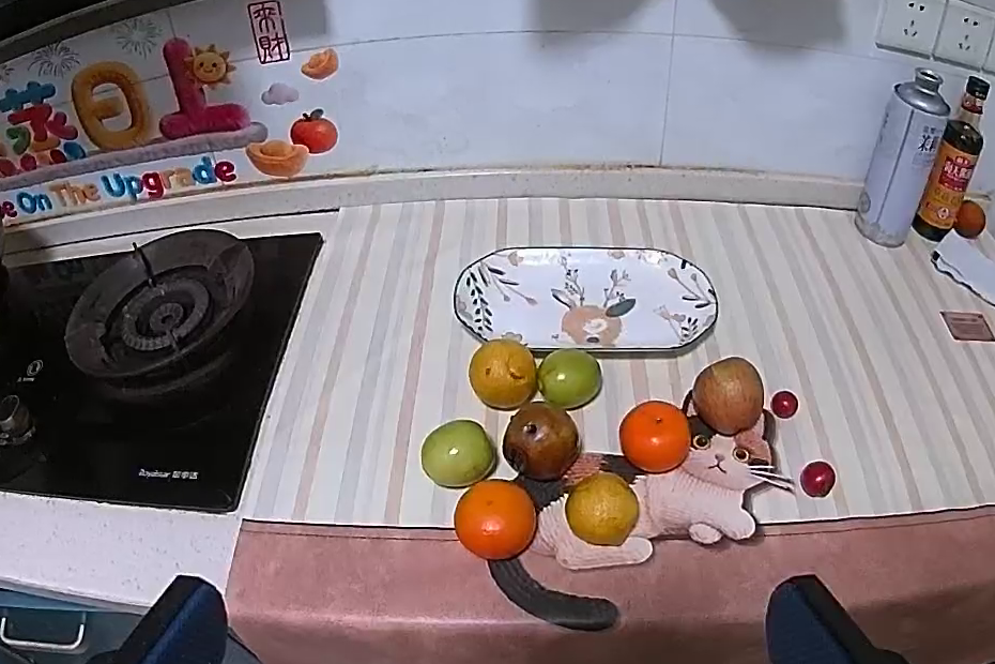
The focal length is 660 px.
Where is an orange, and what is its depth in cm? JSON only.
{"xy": [492, 517], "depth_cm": 50.0}
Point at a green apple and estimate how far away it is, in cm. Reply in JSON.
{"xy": [457, 454], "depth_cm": 54.3}
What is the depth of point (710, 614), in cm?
48.1
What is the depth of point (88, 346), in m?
0.652
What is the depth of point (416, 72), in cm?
71.7
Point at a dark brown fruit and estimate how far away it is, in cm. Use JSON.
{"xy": [540, 444], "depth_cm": 53.5}
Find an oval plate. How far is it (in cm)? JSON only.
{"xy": [599, 300], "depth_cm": 70.4}
